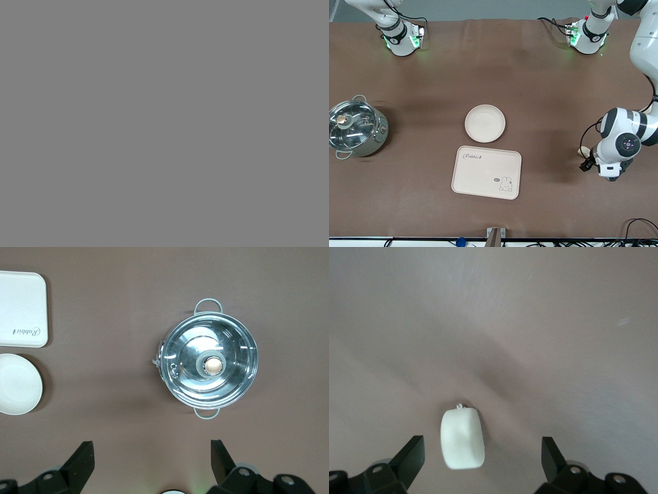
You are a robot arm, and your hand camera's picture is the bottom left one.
In the actual world, the pot located at (208, 375) is how far from the spot at pixel (114, 474)? [centimeters] Just the number.
50.5
does the pot located at (208, 375) sit closer to the lens than the spot at pixel (11, 388) does
yes
Between the spot at pixel (11, 388) and the spot at pixel (35, 426), what's the distance? [centimeters] Just the number.
14.6
Give me the depth of the spot at pixel (117, 475). [centimeters] Just the number.
69.3
Please estimate how far the spot at pixel (310, 295) lies from the spot at pixel (236, 440). [centimeters] Just the number.
50.3
the depth at the spot at pixel (114, 474)? [centimeters] Just the number.
69.2
